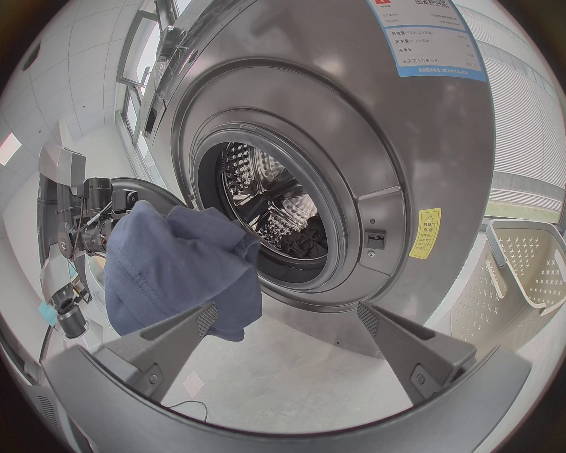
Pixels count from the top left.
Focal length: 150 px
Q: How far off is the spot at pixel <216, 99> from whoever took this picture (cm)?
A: 14.4
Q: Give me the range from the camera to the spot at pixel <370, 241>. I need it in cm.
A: 15.1
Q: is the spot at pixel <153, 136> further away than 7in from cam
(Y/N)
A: Y.
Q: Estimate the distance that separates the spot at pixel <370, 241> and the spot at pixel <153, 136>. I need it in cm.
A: 50.4
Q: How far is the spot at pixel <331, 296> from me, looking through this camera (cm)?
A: 25.2
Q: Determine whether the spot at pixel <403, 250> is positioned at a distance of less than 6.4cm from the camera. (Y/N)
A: N.
